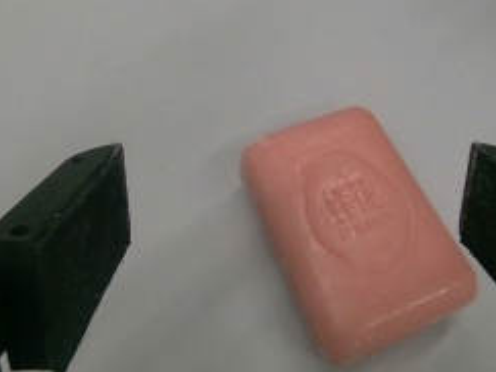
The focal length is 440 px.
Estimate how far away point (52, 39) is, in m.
0.212
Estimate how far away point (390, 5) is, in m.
0.226
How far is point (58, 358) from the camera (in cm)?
6.9
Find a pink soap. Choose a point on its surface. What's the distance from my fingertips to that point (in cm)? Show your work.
Where the fingertips would meet: pixel (286, 172), depth: about 11.4 cm
Pink soap: pixel (380, 272), depth: about 13.1 cm
Ahead = object depth - fingertip depth = 13.1 - 11.4 = 1.7 cm
Right of the fingertips: about 2.9 cm
Down from the fingertips: about 3.1 cm
Total distance = sqrt(ahead^2 + right^2 + down^2) = sqrt(1.7^2 + 2.9^2 + 3.1^2) = 4.6 cm
